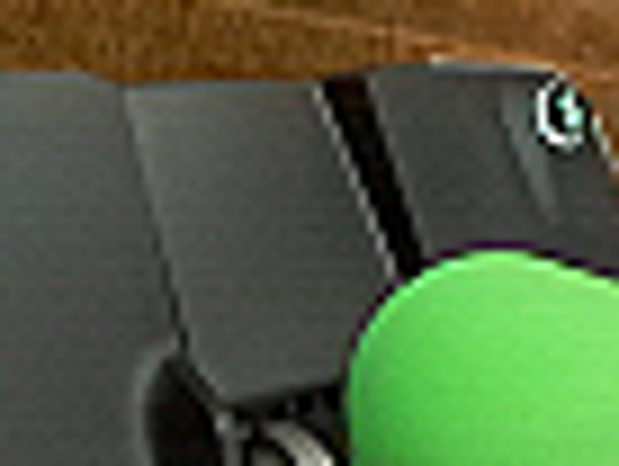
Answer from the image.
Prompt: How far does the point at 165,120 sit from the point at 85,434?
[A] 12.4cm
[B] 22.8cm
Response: B

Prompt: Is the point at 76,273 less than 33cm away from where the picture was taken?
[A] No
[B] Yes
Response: A

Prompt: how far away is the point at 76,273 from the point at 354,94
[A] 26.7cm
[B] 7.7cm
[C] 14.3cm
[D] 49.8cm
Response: A

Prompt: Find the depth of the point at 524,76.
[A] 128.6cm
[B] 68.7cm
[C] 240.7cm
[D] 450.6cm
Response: B

